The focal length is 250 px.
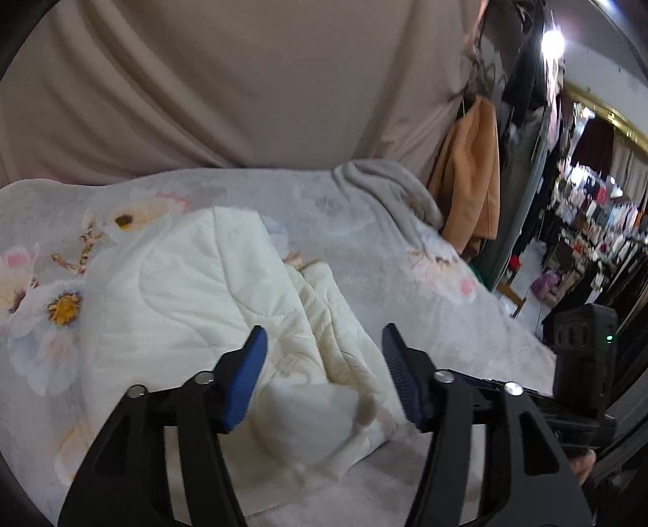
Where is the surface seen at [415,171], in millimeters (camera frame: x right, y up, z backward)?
(301, 301, -731)

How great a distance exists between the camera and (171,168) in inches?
18.41

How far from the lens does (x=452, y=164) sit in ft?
2.205

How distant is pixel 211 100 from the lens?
1.280 ft

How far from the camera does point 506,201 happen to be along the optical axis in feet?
2.319

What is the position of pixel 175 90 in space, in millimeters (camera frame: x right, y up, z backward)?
(-285, 334, -328)

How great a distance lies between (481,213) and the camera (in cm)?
69.9

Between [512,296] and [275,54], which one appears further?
[512,296]

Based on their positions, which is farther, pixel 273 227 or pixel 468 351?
pixel 273 227

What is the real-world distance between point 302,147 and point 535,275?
4.259 metres

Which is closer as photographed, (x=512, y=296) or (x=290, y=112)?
(x=290, y=112)

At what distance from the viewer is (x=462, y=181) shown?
654mm

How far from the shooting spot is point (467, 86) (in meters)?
0.647

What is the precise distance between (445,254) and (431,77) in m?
0.553

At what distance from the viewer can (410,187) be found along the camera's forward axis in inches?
26.75

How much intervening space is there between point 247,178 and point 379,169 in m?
0.360

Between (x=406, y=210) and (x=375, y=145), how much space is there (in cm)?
21.0
